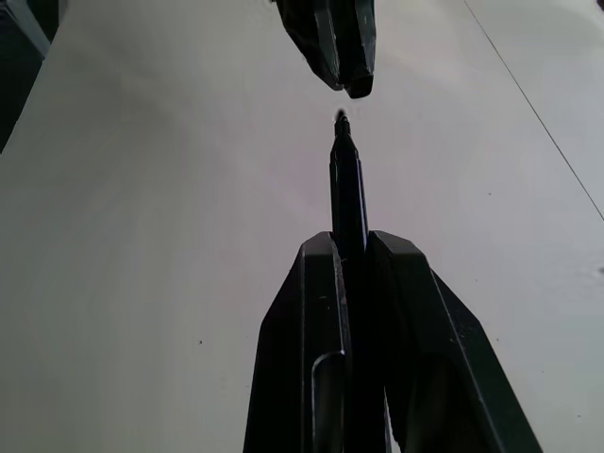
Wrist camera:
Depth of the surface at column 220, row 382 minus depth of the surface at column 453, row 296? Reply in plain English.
About 103 millimetres further away.
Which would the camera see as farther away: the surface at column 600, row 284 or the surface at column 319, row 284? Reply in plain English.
The surface at column 600, row 284 is more distant.
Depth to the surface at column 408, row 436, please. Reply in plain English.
About 63 millimetres.
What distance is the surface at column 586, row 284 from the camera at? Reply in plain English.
Roughly 211 millimetres from the viewpoint.
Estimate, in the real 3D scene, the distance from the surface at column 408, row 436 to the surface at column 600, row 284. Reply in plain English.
I'd say 215 millimetres.
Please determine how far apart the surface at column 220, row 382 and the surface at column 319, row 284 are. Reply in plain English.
123 millimetres or so.
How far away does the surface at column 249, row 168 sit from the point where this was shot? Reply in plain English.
241 millimetres from the camera.
